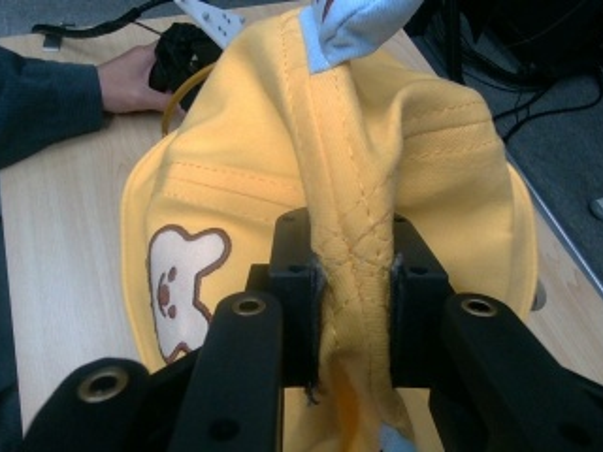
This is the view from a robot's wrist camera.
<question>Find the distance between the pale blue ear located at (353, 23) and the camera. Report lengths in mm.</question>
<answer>85 millimetres</answer>
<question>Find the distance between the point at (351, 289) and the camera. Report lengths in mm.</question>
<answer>86 millimetres</answer>
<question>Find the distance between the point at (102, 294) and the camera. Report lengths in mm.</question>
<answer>402 millimetres</answer>
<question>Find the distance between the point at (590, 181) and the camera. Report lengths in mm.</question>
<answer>1433 millimetres</answer>
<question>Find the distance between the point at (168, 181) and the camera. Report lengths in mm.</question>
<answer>130 millimetres</answer>
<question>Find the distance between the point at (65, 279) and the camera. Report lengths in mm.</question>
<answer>403 millimetres</answer>
